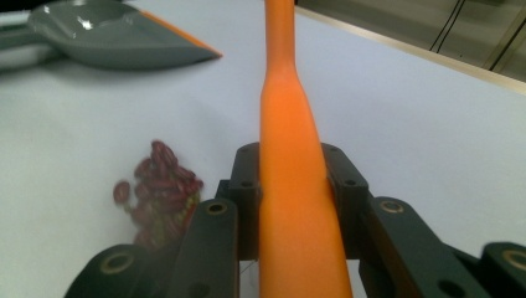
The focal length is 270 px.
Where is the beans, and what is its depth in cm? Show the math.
Pixel: (158, 186)
Edge pixels: (135, 224), (183, 168)
Span in pixels = sqrt((183 - 135)**2 + (224 - 168)**2) = 74 px
Real span ~ 4.4 cm
Depth = focal length * real span / span in pixels = 270 * 4.4 / 74 = 16.1 cm
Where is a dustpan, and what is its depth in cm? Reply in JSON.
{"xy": [112, 37], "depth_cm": 31.2}
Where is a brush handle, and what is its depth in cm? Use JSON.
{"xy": [292, 186], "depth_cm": 8.2}
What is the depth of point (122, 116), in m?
0.212
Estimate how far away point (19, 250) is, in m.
0.130
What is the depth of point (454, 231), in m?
0.154
